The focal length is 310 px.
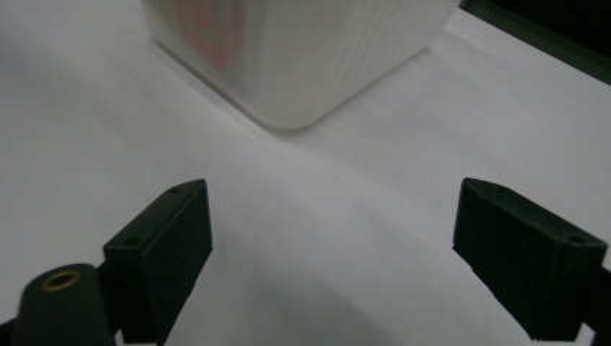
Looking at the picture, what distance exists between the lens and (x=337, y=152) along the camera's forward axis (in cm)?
17.7

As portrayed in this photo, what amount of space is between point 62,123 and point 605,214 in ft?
1.047

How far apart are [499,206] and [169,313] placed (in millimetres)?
81

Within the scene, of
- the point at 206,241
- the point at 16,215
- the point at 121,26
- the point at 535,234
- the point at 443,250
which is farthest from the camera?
the point at 121,26

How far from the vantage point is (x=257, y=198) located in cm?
14.5

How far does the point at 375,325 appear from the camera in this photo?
0.403 ft

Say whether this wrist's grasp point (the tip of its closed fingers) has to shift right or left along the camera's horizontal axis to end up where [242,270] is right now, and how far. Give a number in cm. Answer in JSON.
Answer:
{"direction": "left", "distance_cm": 3.3}

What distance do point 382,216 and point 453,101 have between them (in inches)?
5.52

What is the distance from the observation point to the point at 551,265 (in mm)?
64

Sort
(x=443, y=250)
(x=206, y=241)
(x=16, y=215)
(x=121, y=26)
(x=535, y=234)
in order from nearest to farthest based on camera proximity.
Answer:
(x=535, y=234), (x=206, y=241), (x=16, y=215), (x=443, y=250), (x=121, y=26)

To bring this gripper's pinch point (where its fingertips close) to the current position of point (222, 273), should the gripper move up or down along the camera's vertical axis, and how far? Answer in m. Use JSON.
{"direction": "down", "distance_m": 0.032}

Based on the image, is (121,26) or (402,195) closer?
(402,195)

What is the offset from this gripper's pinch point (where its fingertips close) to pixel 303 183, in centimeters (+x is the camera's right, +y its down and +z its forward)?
(-1.0, -0.1, 4.5)

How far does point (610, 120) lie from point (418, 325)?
12.08 inches

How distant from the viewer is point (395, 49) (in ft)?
0.671

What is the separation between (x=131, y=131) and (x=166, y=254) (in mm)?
106

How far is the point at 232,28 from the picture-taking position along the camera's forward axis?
0.134 meters

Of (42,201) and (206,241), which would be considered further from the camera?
(42,201)

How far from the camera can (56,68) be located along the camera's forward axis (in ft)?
0.537

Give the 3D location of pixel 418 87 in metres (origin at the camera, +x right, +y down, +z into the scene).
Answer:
(0.089, -0.067, 0.244)

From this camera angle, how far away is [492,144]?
221 mm

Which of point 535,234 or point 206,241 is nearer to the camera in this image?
point 535,234

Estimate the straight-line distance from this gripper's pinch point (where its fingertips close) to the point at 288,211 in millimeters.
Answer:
38

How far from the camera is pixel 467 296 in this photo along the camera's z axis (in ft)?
0.463

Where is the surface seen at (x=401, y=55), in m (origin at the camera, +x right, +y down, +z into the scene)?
(0.069, -0.084, 0.225)

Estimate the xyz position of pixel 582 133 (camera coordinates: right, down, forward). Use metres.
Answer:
(0.237, -0.033, 0.265)

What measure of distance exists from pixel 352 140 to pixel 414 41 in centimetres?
10.1
